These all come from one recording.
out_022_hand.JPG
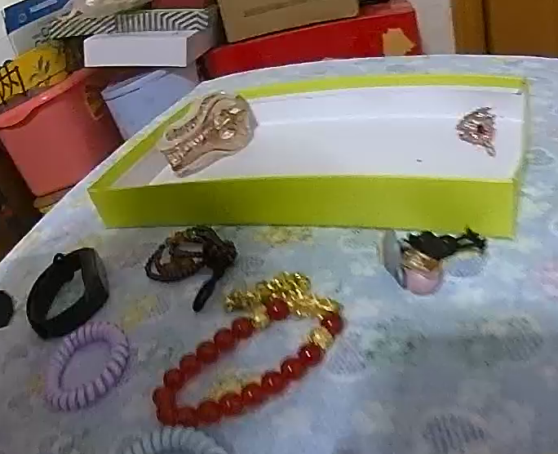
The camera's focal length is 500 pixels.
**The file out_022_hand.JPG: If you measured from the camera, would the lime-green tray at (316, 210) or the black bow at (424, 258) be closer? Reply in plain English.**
That's the black bow.

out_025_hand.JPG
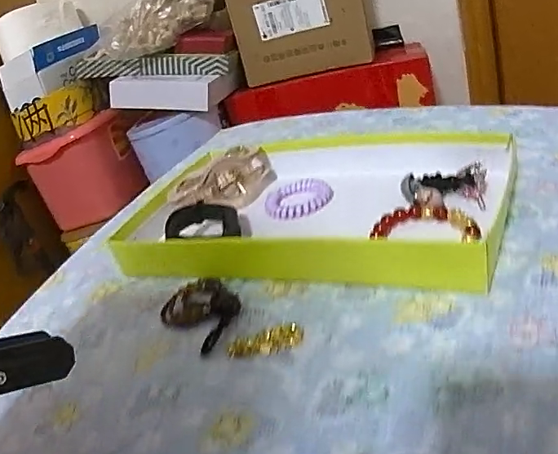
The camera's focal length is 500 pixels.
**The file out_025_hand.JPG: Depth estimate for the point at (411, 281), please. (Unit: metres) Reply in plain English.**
That's 0.262m.

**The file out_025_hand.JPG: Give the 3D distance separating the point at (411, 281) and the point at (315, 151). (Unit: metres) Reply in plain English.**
It's about 0.193m.

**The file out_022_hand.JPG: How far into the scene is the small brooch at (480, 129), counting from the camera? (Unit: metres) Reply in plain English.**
I'd estimate 0.311m.

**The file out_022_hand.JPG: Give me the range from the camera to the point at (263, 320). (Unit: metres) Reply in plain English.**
Close to 0.218m.

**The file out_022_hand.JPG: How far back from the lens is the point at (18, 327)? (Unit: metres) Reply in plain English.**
Close to 0.291m.

